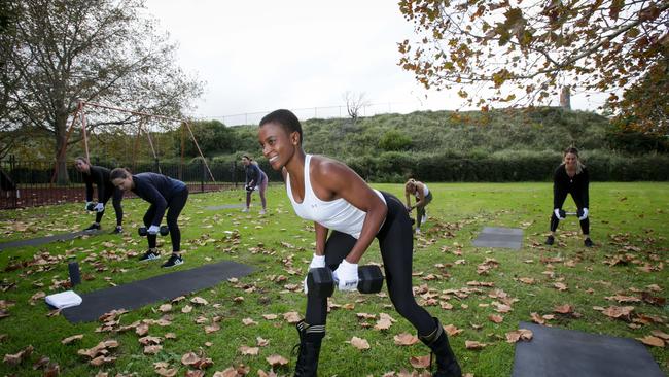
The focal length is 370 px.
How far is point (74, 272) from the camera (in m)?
5.086
